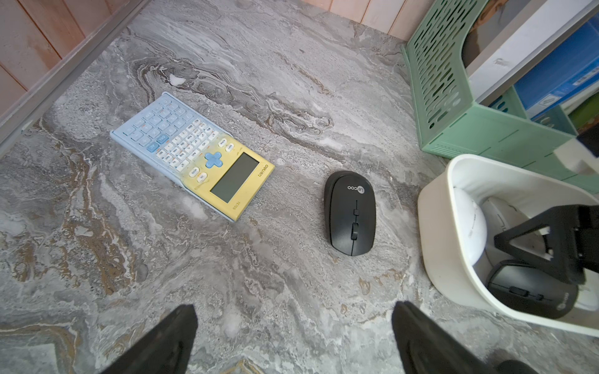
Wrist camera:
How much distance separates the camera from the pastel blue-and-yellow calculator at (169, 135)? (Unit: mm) 233 millimeters
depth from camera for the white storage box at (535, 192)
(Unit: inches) 10.4 inches
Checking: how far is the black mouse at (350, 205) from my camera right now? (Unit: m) 0.231 meters
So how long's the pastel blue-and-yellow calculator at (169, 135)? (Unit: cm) 15.9 centimeters
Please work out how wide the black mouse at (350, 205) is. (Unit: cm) 5.8 centimeters
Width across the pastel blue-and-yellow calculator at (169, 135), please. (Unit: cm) 8.0 centimeters
